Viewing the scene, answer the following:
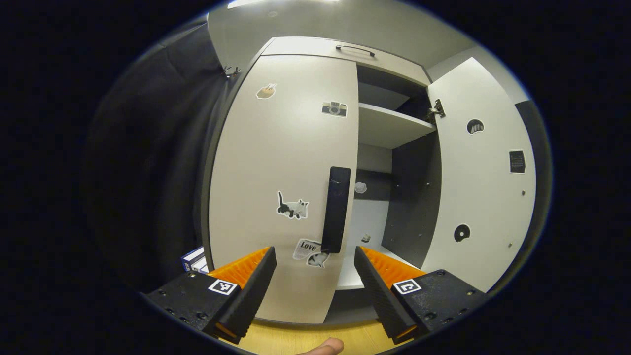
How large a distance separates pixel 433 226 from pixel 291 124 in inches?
16.01

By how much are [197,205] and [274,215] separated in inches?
25.57

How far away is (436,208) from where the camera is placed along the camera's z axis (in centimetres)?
29.2

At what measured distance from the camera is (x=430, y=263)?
0.248 metres

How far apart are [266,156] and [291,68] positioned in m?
0.237

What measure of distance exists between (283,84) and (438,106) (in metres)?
0.376

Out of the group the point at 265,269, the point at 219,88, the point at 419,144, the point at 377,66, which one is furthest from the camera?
the point at 219,88

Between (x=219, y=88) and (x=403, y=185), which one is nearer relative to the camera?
(x=403, y=185)

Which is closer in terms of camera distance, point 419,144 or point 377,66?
point 377,66

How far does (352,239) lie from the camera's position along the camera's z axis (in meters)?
0.550

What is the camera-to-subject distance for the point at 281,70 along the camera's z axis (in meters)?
0.258

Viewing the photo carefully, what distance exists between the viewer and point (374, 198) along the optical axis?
0.560 m

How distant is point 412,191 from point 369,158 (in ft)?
0.716

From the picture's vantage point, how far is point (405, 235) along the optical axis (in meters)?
0.412

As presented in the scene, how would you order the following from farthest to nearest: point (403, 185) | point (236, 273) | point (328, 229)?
point (403, 185), point (328, 229), point (236, 273)

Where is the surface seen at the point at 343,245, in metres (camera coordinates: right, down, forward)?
(0.050, 0.128, 0.248)

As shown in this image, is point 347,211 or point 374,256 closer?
point 374,256

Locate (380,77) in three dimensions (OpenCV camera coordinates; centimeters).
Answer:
(18.7, -33.2, 32.7)

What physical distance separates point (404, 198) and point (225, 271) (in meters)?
0.522

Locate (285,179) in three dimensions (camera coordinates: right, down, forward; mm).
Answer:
(-47, -2, 244)

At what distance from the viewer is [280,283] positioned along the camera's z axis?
23.7cm

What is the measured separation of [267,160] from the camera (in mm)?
243

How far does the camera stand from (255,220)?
0.777 ft
